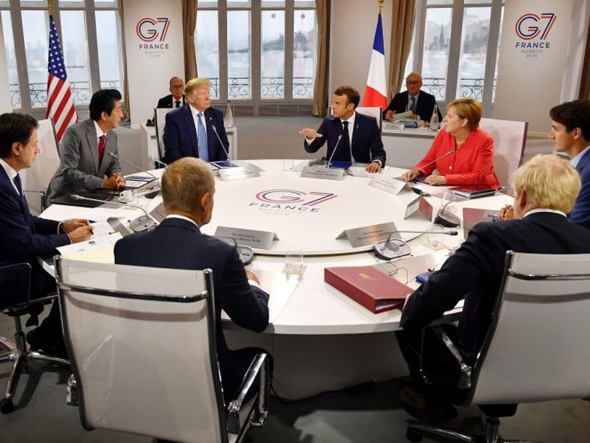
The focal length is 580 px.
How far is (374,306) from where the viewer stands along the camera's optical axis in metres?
2.06

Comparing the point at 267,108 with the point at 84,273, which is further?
the point at 267,108

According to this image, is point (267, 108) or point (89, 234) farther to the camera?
point (267, 108)

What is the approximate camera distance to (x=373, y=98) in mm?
6518

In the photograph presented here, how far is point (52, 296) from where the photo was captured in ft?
8.68

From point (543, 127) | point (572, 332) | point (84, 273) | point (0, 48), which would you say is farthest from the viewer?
point (543, 127)

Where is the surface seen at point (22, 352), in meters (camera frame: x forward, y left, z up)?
(2.81, 1.34, -0.64)

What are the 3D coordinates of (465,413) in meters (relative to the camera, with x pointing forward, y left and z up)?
(2.61, -0.77, -0.87)

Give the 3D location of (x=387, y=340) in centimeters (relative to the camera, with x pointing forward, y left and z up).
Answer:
(271, -43, -56)

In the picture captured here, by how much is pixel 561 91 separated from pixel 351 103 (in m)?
6.02

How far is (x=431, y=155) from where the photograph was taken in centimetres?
420

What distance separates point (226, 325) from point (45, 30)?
37.6 feet

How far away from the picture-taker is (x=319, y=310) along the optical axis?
207cm

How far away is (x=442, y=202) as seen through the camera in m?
3.50

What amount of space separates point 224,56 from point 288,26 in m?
1.45

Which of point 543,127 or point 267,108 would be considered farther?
point 267,108

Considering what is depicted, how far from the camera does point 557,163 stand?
1.96 metres

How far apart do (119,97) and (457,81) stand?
29.1ft

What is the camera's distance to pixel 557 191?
1902 mm

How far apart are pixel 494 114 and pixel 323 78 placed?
3582 mm

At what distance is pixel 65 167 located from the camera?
371 cm

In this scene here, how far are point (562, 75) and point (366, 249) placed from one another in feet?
25.8

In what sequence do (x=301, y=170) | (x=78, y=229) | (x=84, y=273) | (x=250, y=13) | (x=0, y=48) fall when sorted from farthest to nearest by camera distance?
(x=250, y=13)
(x=0, y=48)
(x=301, y=170)
(x=78, y=229)
(x=84, y=273)
